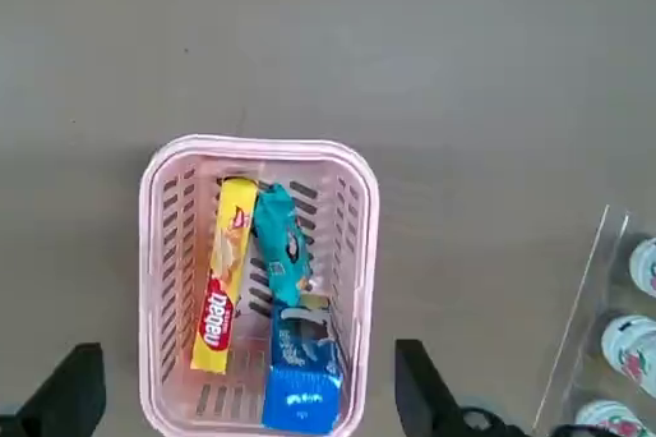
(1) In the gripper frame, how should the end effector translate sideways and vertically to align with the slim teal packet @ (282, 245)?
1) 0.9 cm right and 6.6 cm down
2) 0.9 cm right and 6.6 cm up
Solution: 1
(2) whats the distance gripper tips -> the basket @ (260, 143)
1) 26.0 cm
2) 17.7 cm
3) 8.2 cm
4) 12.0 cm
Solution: 1
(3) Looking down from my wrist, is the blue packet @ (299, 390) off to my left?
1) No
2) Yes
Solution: 1
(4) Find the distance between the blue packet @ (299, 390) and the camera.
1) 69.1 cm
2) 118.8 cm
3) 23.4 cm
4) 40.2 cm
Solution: 4
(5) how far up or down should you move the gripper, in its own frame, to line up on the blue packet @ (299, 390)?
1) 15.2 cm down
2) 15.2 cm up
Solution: 1
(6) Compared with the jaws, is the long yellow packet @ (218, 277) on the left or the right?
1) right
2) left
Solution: 2
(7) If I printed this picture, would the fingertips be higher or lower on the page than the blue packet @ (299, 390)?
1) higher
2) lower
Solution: 1
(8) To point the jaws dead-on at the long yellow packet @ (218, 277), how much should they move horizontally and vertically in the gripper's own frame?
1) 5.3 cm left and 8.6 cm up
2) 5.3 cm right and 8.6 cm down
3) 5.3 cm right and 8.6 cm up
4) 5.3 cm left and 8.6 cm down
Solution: 4
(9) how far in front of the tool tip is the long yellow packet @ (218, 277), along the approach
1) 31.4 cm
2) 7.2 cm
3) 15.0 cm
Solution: 1
